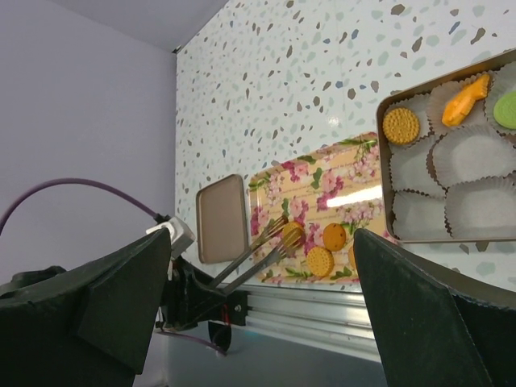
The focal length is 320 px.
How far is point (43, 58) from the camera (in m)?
0.810
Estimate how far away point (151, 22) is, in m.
0.937
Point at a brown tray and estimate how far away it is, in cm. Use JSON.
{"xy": [495, 62], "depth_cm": 33.1}
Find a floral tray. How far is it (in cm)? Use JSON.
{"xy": [328, 185], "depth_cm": 51.7}
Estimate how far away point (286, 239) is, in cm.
55.6
